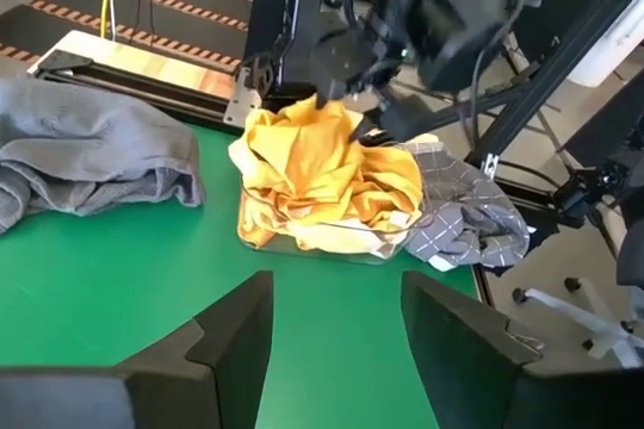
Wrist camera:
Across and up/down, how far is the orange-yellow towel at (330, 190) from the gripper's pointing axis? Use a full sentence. To line the gripper up with the orange-yellow towel at (330, 190) in its own frame, it should move 2.0 centimeters to the right and 6.9 centimeters down.
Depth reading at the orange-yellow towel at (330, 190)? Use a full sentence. From where the picture was taken, the orange-yellow towel is about 45.5 centimeters away.
